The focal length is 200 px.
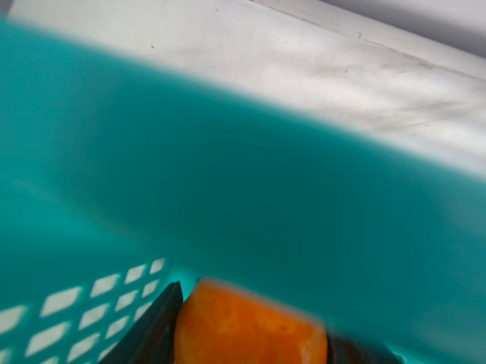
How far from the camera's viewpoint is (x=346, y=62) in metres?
0.116

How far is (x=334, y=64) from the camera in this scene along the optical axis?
0.382ft

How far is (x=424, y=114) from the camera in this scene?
112 mm

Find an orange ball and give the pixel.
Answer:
[248,325]

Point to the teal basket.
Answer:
(248, 188)

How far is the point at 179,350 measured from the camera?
2.80 inches

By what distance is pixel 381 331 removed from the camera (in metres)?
0.102

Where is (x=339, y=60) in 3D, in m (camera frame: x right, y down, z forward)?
(0.056, -0.066, 0.116)

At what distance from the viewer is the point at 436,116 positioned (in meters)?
0.112

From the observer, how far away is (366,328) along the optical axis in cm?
10.2

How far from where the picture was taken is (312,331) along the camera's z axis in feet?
0.237

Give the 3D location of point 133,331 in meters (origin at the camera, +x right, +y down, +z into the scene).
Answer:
(-0.035, 0.045, 0.068)
